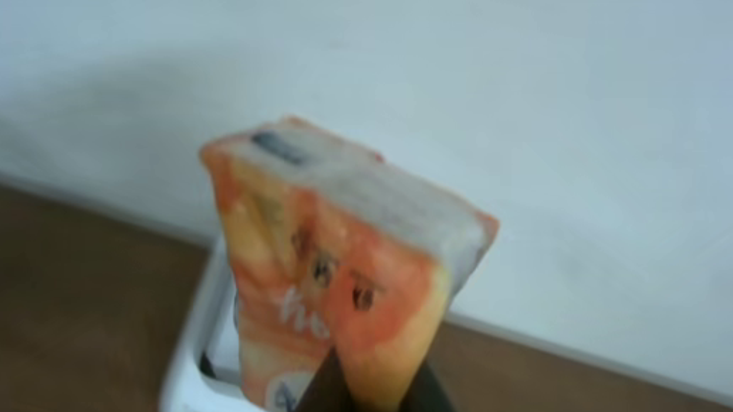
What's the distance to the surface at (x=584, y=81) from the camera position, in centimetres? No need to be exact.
About 22 centimetres.
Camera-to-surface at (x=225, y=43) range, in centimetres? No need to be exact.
24 centimetres, roughly.
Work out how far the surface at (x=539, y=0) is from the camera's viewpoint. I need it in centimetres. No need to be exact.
Estimated at 20 centimetres.
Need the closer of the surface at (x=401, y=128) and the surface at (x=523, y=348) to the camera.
Going with the surface at (x=401, y=128).
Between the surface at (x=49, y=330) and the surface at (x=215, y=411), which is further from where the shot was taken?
the surface at (x=49, y=330)
